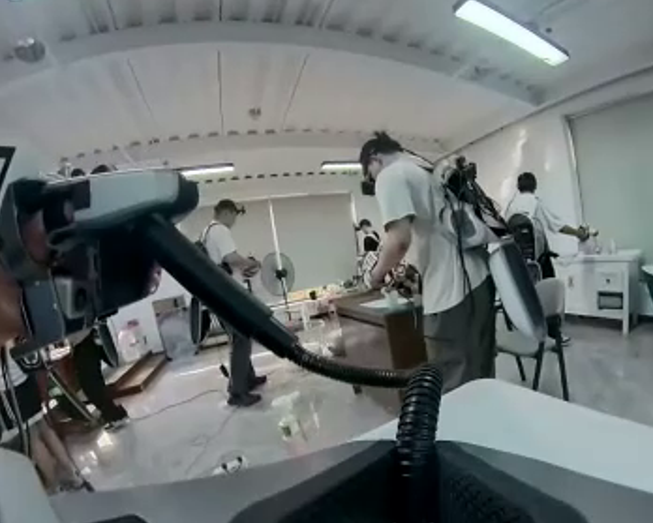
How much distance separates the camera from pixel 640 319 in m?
1.790

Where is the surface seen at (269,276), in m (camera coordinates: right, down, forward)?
(-1.082, 0.271, 5.544)

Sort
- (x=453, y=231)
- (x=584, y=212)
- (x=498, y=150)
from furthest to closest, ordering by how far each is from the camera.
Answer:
(x=498, y=150)
(x=584, y=212)
(x=453, y=231)

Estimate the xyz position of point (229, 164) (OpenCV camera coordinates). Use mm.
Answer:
(-1325, -1308, 3929)

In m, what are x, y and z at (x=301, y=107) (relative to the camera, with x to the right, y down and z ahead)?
(-0.362, -1.806, 3.325)

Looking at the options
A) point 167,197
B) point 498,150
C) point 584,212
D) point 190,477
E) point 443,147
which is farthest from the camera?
point 443,147

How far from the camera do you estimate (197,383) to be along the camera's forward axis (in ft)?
10.571

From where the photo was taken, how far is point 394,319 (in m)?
1.478

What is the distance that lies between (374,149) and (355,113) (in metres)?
2.653

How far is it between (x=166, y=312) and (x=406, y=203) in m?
4.934

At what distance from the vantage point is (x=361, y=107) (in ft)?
11.256

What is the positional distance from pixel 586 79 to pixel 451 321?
10.983 ft

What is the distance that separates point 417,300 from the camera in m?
1.635

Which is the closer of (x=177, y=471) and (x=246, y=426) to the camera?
(x=177, y=471)

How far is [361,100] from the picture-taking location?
325.1 cm

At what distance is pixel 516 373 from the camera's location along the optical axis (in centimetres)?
170.2

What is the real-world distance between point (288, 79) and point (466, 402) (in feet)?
10.252

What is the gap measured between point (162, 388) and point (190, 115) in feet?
10.236

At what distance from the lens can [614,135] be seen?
2033 millimetres

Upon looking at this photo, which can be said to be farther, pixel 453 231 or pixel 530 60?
pixel 530 60

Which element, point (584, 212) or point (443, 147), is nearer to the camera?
point (584, 212)

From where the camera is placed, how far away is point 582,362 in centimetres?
153.1

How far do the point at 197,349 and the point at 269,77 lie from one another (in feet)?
13.797
